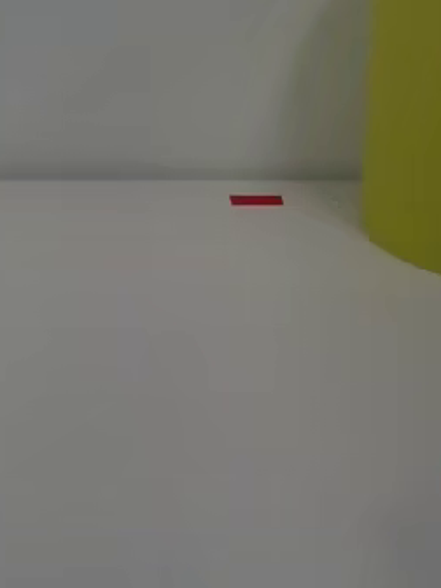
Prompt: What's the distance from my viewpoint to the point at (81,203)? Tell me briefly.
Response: Its depth is about 590 mm.

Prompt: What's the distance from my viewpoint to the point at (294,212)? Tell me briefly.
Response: Its depth is about 588 mm.

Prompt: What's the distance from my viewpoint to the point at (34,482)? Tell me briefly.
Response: Its depth is about 338 mm.

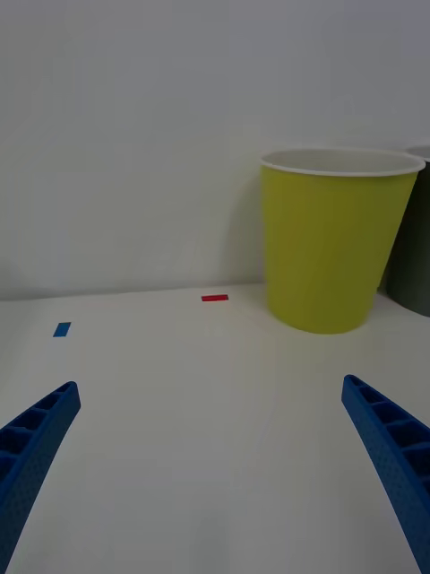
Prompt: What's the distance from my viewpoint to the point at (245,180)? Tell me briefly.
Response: Its depth is about 560 mm.

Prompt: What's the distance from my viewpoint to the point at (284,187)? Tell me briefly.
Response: Its depth is about 421 mm.

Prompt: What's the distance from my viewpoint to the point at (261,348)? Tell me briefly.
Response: Its depth is about 481 mm.

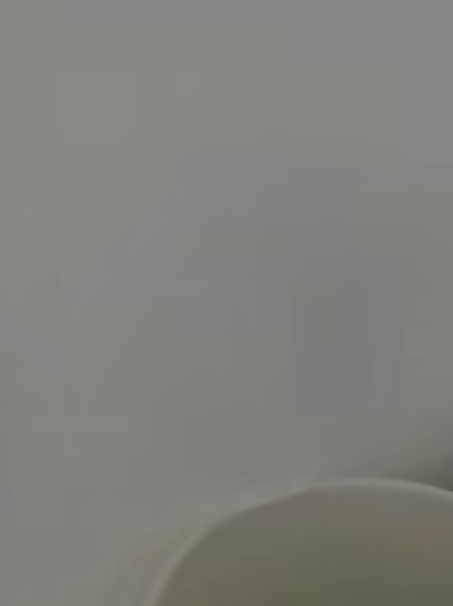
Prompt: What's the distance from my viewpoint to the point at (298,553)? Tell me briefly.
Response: Its depth is about 420 mm.

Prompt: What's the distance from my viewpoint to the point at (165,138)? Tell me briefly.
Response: Its depth is about 347 mm.

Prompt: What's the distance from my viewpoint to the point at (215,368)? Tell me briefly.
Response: Its depth is about 387 mm.

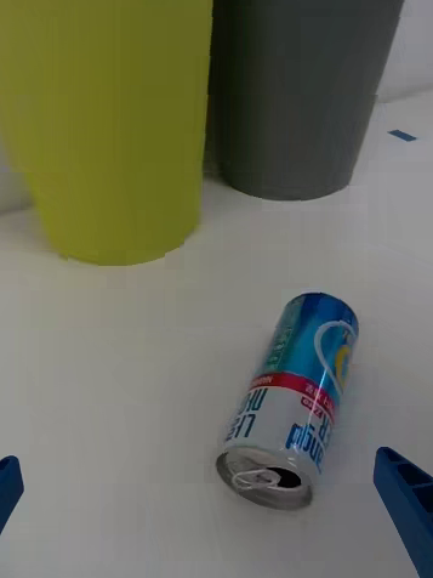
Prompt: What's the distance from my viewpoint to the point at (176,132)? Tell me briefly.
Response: Its depth is about 378 mm.

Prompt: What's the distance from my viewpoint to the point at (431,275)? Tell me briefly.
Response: Its depth is about 415 mm.

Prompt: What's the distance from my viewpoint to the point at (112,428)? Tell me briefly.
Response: Its depth is about 289 mm.

